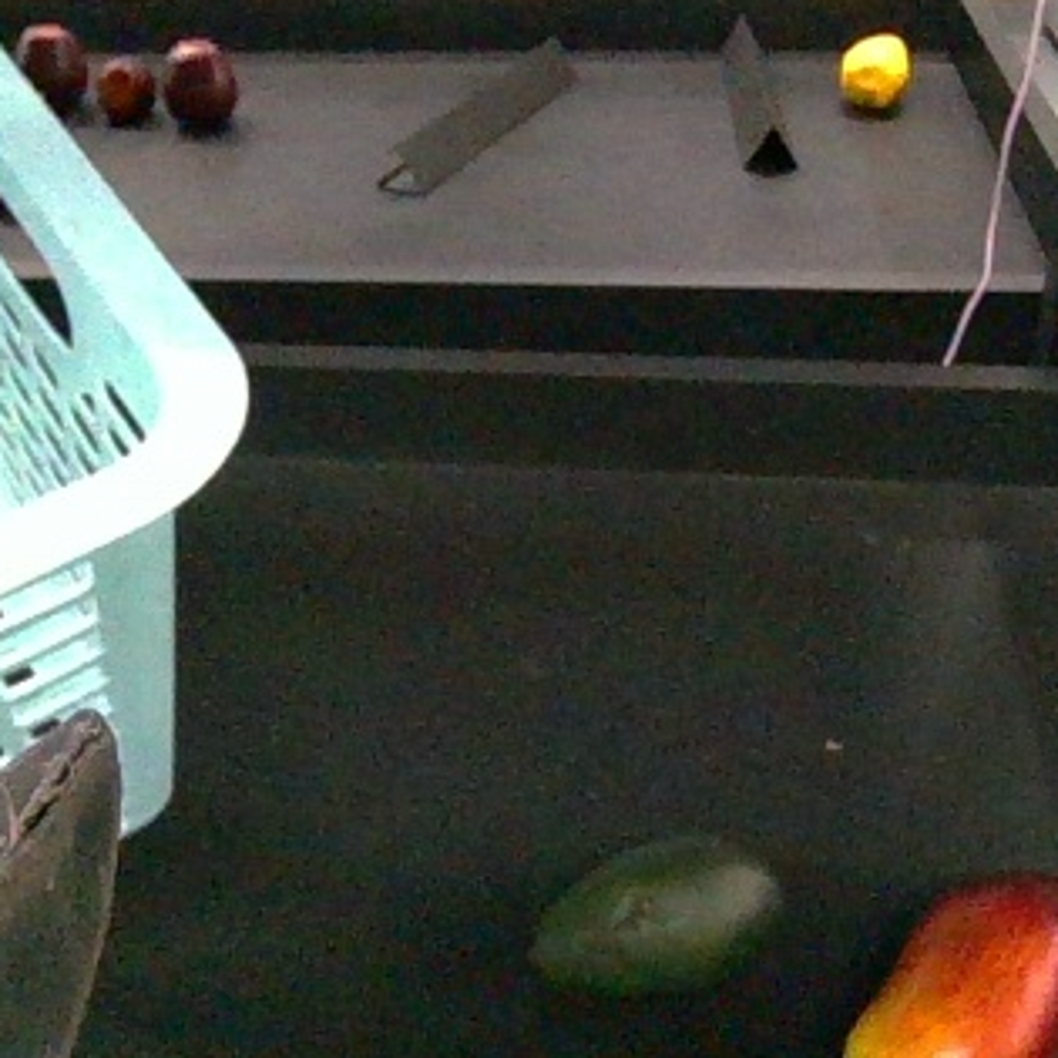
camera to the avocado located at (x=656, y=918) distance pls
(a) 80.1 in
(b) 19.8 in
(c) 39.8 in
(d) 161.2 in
b
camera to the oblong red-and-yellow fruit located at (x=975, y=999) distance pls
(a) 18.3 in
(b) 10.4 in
a
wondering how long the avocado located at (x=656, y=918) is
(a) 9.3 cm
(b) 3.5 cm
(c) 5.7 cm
a
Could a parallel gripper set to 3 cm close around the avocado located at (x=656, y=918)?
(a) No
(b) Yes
a
